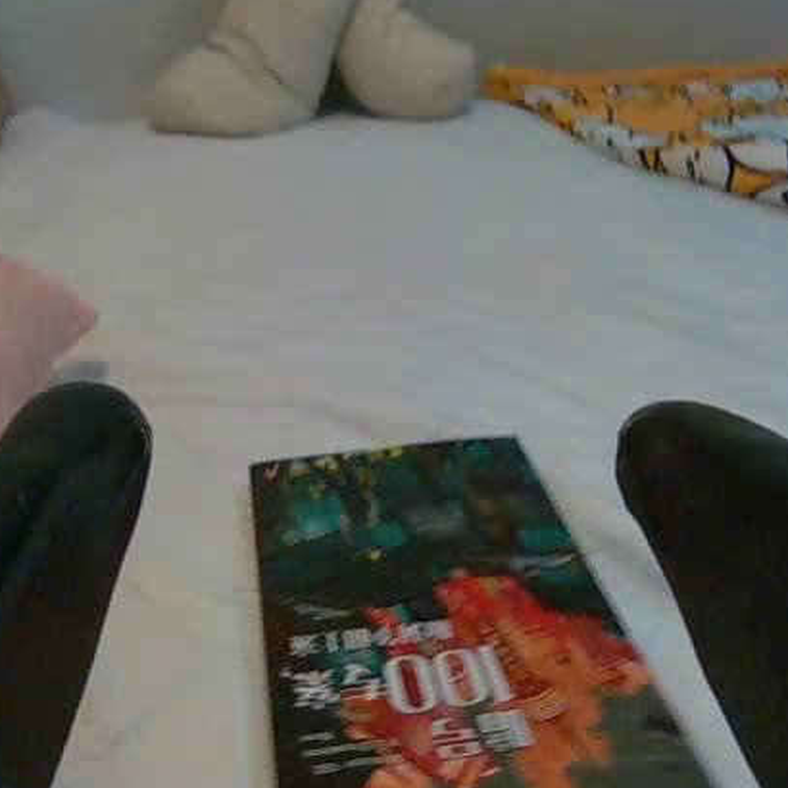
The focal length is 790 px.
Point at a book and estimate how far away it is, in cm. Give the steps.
Position in the image: (448, 640)
Endpoints: (266, 660), (624, 628)
Span in pixels = sqrt((624 - 266)**2 + (660 - 628)**2) = 359 px
Physical span ~ 14.1 cm
Distance = focal length * physical span / span in pixels = 790 * 14.1 / 359 = 31.0 cm
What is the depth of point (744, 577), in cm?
8.0
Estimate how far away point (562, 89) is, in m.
1.214
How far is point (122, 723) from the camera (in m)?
0.277
